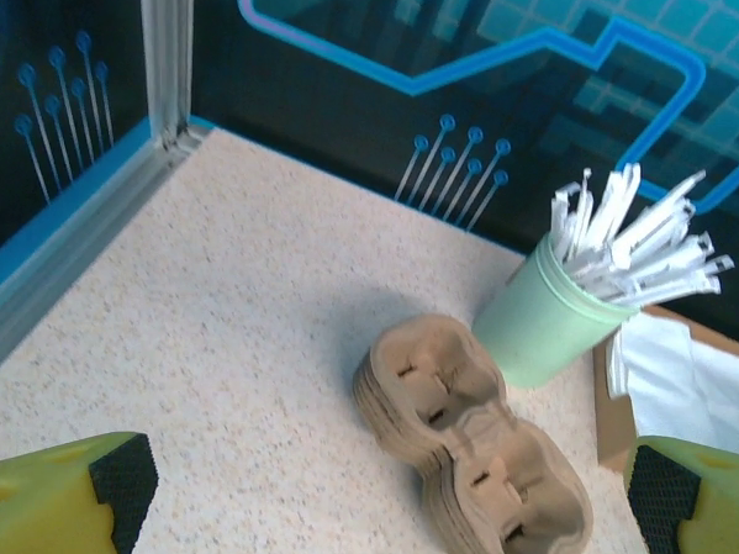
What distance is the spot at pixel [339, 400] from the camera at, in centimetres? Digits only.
45.1
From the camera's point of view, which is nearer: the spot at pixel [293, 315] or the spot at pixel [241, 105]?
spot at pixel [293, 315]
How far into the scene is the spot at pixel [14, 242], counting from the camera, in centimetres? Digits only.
46.3
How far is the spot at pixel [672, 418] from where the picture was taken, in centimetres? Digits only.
49.8
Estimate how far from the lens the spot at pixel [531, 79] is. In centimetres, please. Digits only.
51.7
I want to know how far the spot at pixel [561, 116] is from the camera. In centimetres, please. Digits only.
53.7
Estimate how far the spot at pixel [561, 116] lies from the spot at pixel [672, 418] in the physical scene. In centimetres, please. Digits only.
35.1
